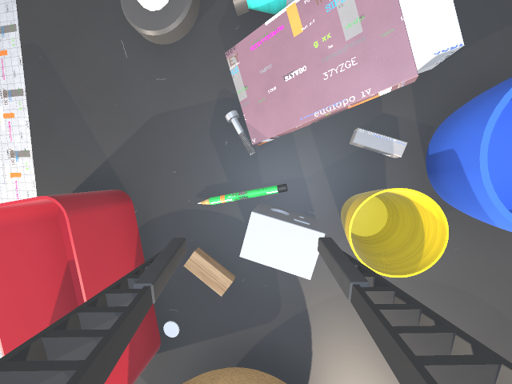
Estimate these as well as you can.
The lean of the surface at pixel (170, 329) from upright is 90 degrees.
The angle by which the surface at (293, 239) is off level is 0 degrees.
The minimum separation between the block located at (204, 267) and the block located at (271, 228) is 0.055 metres.
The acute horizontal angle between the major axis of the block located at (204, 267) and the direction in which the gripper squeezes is 36 degrees.
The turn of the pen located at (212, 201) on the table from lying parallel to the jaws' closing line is 11 degrees.
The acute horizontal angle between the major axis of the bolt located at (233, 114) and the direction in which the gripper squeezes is 61 degrees.
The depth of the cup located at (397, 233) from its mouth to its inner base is 0.071 metres.
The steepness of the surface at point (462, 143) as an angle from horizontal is 88 degrees.
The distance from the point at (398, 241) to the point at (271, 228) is 0.127 metres.
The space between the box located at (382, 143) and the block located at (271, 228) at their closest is 0.092 metres.
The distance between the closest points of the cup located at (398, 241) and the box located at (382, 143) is 0.042 metres.
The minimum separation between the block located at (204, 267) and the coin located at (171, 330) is 0.084 metres.
